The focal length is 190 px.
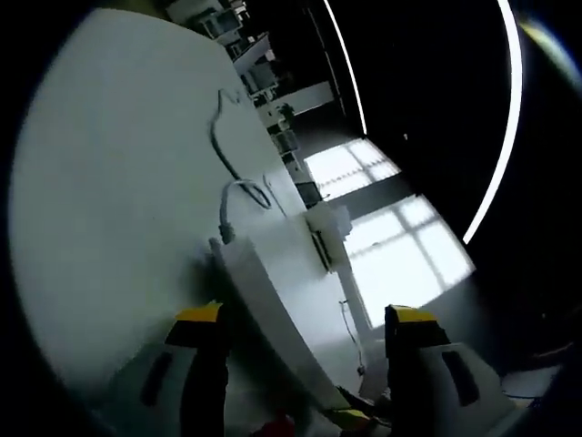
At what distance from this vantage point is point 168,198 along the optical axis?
12.1cm

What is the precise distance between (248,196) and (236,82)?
1.899 feet

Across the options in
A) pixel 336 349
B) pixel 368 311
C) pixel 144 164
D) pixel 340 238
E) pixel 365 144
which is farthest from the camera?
pixel 365 144

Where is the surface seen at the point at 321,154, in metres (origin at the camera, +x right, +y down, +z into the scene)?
(0.420, -1.567, 4.471)

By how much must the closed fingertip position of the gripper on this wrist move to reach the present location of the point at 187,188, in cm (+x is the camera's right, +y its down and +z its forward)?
(-10.5, -7.9, 2.7)

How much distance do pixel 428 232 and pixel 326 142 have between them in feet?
11.149

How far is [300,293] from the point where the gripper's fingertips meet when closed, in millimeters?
277

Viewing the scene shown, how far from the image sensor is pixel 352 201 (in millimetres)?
3327

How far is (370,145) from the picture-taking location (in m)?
4.134

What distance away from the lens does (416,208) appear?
9.222 feet

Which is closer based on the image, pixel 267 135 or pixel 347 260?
pixel 267 135

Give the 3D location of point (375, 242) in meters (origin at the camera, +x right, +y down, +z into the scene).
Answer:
(1.083, 0.367, 2.768)

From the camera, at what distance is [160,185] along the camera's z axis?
0.115 m

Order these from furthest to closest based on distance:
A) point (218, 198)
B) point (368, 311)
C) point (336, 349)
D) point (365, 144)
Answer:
point (365, 144)
point (368, 311)
point (336, 349)
point (218, 198)

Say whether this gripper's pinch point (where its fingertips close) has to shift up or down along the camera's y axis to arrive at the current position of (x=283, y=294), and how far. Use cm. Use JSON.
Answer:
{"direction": "down", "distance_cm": 6.8}

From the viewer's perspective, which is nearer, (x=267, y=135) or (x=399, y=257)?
(x=267, y=135)

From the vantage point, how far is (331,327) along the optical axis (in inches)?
21.20

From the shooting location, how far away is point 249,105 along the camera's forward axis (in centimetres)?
68.1

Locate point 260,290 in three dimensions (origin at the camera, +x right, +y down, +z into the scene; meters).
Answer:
(-0.029, 0.048, 0.119)

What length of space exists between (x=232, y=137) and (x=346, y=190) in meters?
3.398

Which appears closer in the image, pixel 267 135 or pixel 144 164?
pixel 144 164

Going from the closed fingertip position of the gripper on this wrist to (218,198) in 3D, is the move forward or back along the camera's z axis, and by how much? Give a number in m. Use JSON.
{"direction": "forward", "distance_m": 0.084}

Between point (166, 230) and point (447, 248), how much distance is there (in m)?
3.135

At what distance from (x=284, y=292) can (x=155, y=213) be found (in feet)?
0.765

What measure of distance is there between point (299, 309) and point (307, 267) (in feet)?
0.883

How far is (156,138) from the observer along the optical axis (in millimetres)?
119

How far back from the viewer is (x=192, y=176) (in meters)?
0.165
